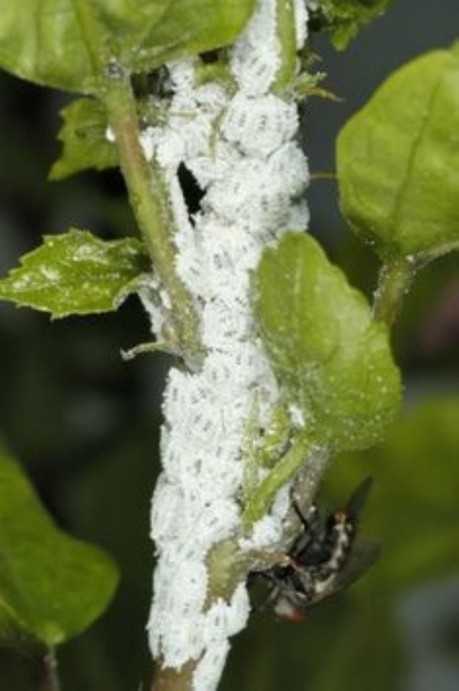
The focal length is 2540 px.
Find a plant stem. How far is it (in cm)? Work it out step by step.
Pixel: (151, 213)
Edges: (114, 79), (197, 367)
Size in pixels = √((197 − 114)² + (367 − 79)²) = 300 px
Actual size ≈ 1.7 cm
Depth = focal length × actual size / size in pixels = 2540 × 1.7 / 300 = 14.4 cm
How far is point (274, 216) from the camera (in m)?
0.147
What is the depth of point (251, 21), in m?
0.143
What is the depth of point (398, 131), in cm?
13.7
